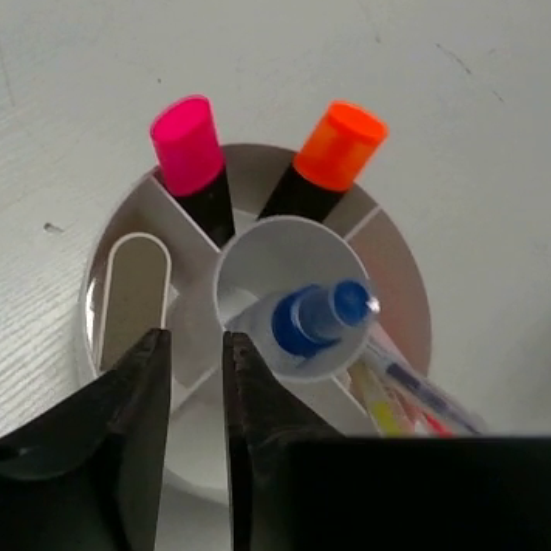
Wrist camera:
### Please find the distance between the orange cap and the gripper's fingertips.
12.6 centimeters

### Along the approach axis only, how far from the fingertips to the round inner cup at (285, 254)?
7.3 centimeters

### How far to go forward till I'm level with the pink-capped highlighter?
9.6 centimeters

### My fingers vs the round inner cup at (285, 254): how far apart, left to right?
3.1 centimeters right

